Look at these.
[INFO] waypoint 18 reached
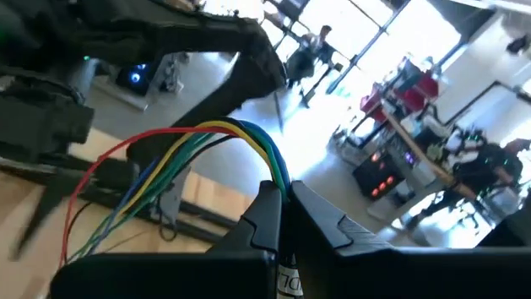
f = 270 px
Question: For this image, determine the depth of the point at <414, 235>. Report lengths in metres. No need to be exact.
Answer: 3.1

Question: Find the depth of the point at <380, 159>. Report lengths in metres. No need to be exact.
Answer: 3.1

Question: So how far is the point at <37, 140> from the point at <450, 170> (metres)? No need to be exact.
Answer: 3.0

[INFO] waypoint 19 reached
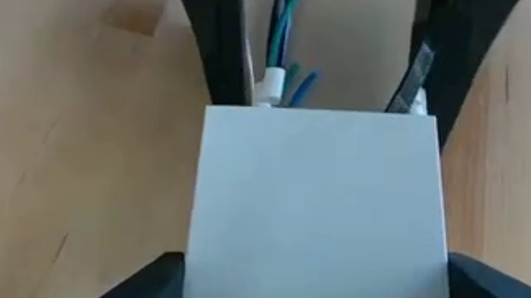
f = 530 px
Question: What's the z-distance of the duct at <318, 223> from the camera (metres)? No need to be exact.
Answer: 0.1

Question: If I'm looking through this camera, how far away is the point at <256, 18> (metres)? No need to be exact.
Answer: 0.2

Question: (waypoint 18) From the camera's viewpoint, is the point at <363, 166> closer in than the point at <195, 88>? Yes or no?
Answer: No.

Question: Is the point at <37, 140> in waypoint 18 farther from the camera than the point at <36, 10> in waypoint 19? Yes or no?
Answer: Yes.

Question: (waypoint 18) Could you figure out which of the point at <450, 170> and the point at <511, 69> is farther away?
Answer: point at <511, 69>

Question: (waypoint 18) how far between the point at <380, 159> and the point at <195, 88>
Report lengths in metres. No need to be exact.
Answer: 2.1

